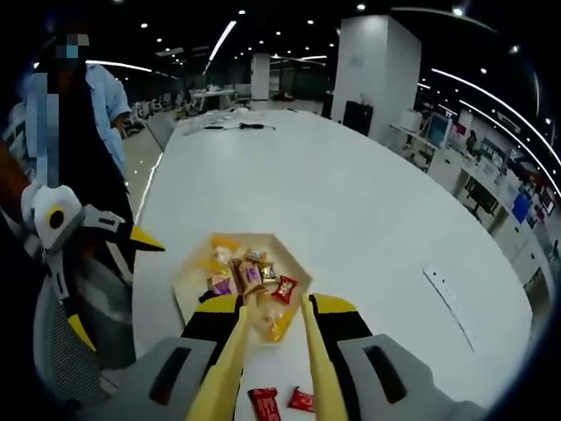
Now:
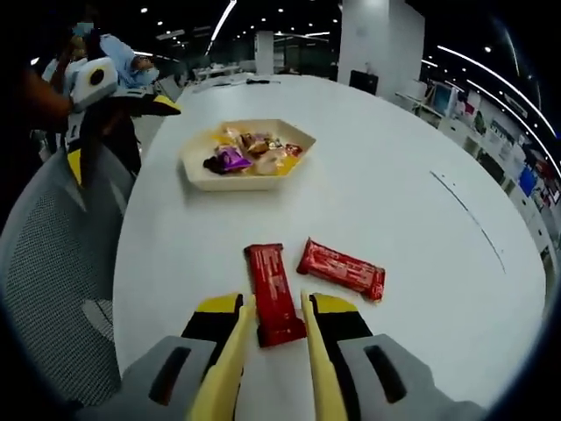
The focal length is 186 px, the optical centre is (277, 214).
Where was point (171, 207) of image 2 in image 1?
hidden
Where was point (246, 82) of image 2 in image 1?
[239, 126]
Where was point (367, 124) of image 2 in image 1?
[366, 208]
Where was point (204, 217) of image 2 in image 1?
hidden
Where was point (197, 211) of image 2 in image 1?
hidden
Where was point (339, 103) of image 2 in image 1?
[337, 167]
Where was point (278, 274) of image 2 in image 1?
[274, 415]
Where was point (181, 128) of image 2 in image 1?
[167, 212]
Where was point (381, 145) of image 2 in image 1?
[378, 247]
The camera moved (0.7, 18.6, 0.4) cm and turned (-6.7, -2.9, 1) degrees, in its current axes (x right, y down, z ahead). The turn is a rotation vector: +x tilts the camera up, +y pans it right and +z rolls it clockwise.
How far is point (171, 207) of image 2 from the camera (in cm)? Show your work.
Same point in image 1: hidden, so can't triangulate
Depth by eye: about 22.0 cm
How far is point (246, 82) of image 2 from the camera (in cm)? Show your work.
Same point in image 1: (239, 126)
Lens distortion: too large to triangulate
Depth by eye: about 91.0 cm
